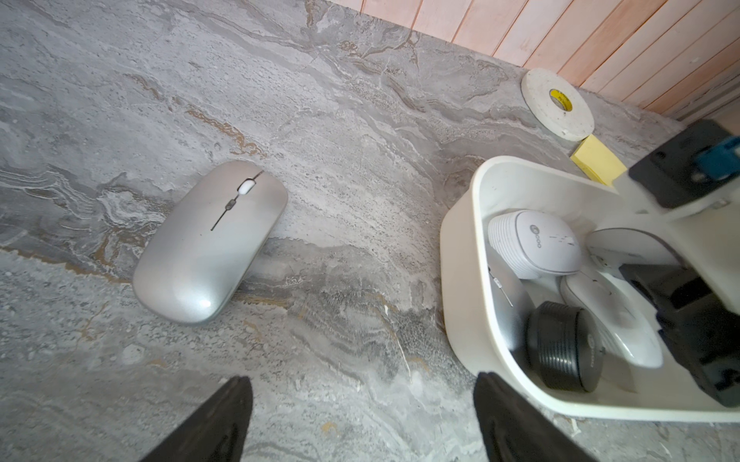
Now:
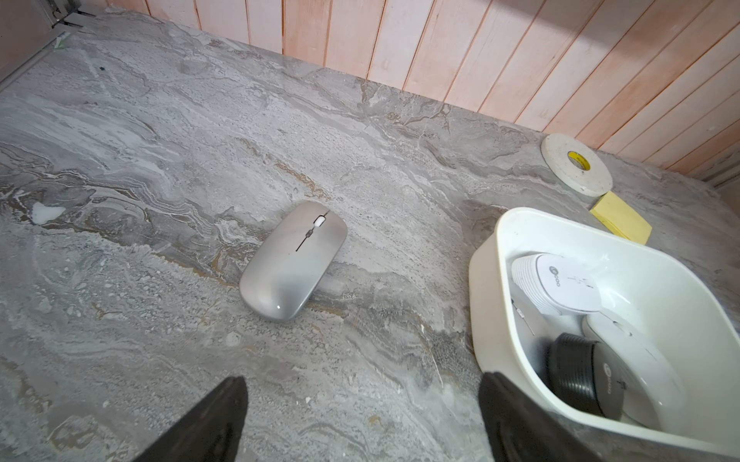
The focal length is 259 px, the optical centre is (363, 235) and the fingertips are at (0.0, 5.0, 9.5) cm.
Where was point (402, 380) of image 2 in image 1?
[362, 375]
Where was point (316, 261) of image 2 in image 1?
[245, 240]
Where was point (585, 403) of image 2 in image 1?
[565, 379]
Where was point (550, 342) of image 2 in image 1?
[530, 312]
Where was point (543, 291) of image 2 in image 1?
[522, 254]
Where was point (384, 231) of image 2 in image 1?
[337, 194]
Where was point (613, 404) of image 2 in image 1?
[594, 376]
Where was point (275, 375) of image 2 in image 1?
[196, 393]
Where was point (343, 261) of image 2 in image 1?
[285, 237]
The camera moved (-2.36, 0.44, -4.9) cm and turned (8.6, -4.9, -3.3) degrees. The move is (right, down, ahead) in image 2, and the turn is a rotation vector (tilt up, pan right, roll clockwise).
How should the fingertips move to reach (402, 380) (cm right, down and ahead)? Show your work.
Match in image 1: (362, 375)
Lens distortion: small
With the camera's turn undone = (362, 375) rotated by (-8.6, 4.9, 3.3) degrees = (375, 431)
Shift in y = 431 - 380 = 51 px
Pixels from centre = 431 - 235 = 196 px
Depth = (focal length · move down - pixels from centre · move ahead) / shift = (259 · 0.44 - 196 · (-4.9)) / 51 = (113.96 - (-960.4)) / 51 = 1074.36 / 51 = 21.1 cm
Right of the camera ≈ 3.1 cm
Down from the camera ≈ 11.1 cm
Offset = (right, down, depth) - fingertips = (3.1, 11.1, 21.1) - (0.0, 5.0, 9.5) = (3.1, 6.1, 11.6) cm
Is that point where the fingertips would close? no
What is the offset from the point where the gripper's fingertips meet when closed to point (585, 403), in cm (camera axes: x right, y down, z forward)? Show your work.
Match in image 1: (565, 379)
Lens distortion: small
With the camera's turn undone = (565, 379) rotated by (-8.6, 4.9, 3.3) degrees = (618, 465)
Shift in y = 465 - 403 = 62 px
Pixels from centre = 465 - 235 = 230 px
Depth = (focal length · move down - pixels from centre · move ahead) / shift = (259 · 0.44 - 230 · (-4.9)) / 62 = (113.96 - (-1127)) / 62 = 1240.96 / 62 = 20.0 cm
Right of the camera ≈ 17.2 cm
Down from the camera ≈ 12.1 cm
Offset = (right, down, depth) - fingertips = (17.2, 12.1, 20.0) - (0.0, 5.0, 9.5) = (17.2, 7.1, 10.5) cm
Is that point where the fingertips would close? no
